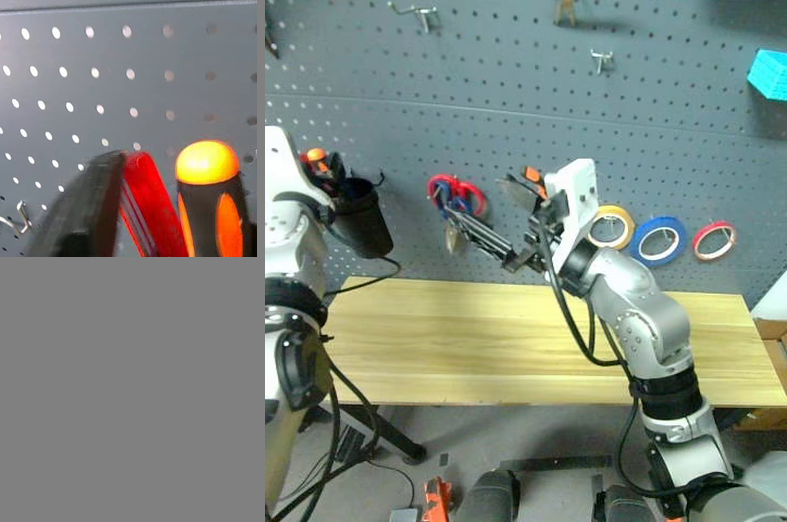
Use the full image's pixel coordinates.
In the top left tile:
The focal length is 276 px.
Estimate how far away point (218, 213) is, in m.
0.097
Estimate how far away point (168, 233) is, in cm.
11.7
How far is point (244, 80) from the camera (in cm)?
17.8
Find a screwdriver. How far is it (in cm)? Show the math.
Location: (209, 204)
Edge pixels: (179, 217), (246, 205)
Apparent size = sqrt((246 - 179)^2 + (217 - 205)^2) = 68 px
True size ≈ 2.6 cm
Depth = focal length * true size / apparent size = 276 * 2.6 / 68 = 10.6 cm
